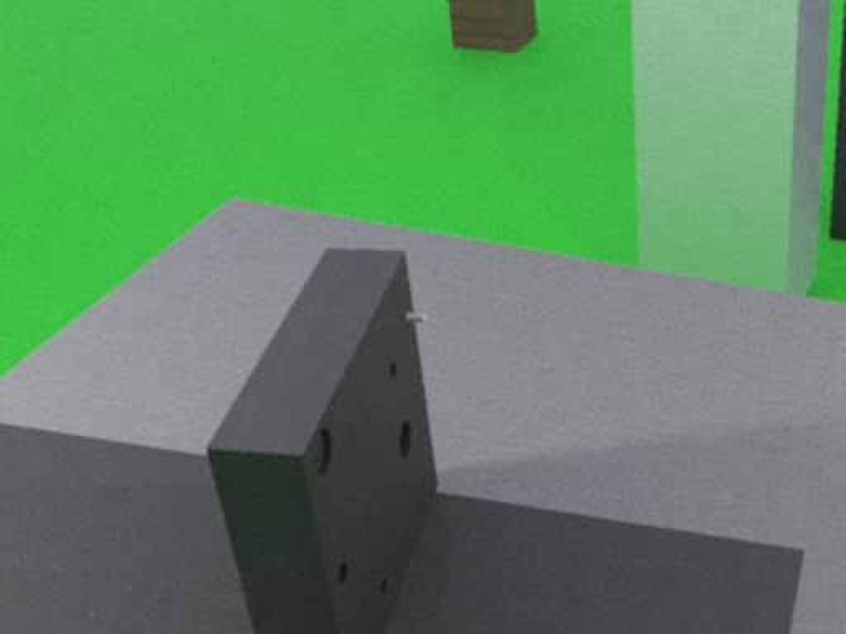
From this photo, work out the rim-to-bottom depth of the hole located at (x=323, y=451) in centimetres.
0.4 centimeters.
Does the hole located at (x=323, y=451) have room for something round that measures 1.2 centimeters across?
Yes.
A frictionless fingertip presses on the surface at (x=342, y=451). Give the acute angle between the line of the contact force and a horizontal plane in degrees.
0 degrees.
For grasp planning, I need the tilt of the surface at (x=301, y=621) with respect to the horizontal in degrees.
90 degrees.
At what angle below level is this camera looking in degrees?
33 degrees.
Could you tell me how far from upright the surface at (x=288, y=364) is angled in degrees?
90 degrees.
